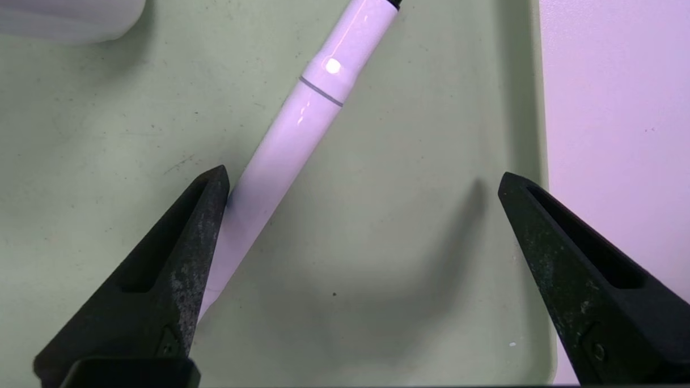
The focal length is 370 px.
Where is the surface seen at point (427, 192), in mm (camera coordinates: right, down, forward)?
(32, 0, 141)

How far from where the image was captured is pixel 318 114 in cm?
11.3

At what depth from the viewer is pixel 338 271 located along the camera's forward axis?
0.15m

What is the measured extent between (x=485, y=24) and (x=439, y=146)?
43 millimetres

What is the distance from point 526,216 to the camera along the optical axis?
0.11m

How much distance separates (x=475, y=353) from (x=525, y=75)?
0.411ft

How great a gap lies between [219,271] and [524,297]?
0.13 metres

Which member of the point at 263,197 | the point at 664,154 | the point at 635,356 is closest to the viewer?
the point at 635,356

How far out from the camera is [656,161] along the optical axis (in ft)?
0.47

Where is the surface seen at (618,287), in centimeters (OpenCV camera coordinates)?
(5.9, 2.0, 7.9)

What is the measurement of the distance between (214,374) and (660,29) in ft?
0.73

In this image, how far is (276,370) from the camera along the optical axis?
0.17 meters

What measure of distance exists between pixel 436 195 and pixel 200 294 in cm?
9.1

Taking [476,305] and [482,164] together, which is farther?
[476,305]

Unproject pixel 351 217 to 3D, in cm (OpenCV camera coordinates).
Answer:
(0.2, 0.9, 14.3)

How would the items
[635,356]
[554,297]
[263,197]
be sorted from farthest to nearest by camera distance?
[263,197] → [554,297] → [635,356]

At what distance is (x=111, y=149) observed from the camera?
128 mm

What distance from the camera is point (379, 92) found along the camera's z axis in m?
0.13

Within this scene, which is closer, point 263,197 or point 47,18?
point 47,18

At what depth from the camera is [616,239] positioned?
0.513 ft

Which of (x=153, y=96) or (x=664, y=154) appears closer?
(x=153, y=96)

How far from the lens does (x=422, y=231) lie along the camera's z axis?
0.15 metres

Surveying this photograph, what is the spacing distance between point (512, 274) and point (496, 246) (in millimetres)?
17
